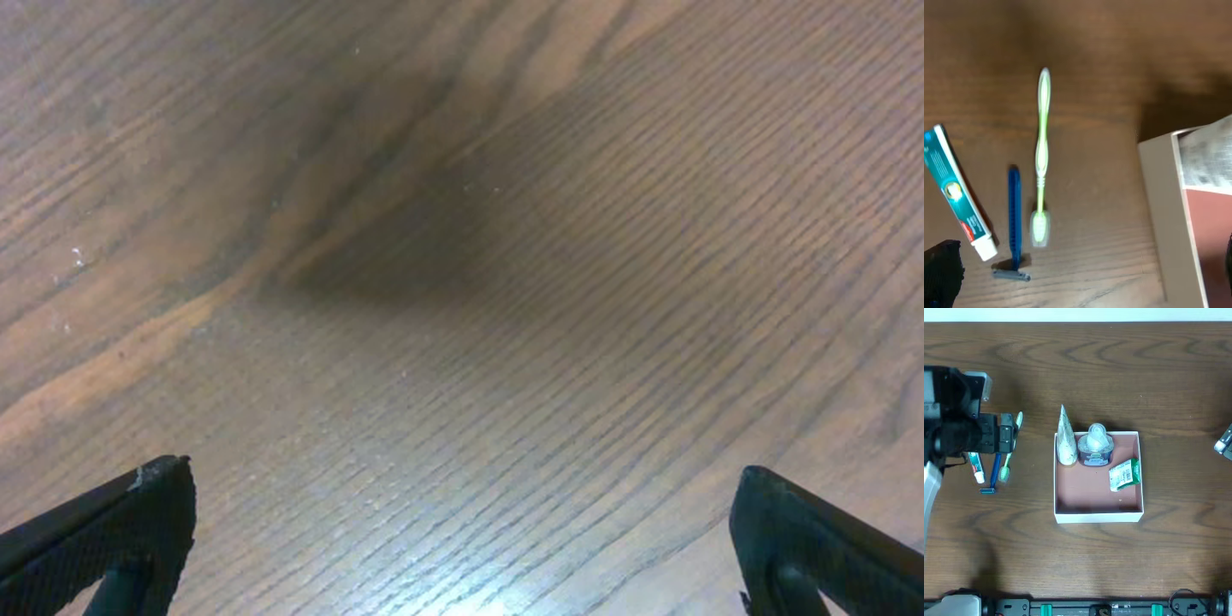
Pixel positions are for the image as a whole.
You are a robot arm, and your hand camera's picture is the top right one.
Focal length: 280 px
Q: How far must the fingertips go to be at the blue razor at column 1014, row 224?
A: approximately 22.5 cm
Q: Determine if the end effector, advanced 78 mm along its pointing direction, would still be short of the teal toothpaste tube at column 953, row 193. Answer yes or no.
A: yes
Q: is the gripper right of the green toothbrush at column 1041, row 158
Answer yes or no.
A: yes
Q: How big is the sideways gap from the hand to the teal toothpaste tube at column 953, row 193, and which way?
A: left: 13.5 cm
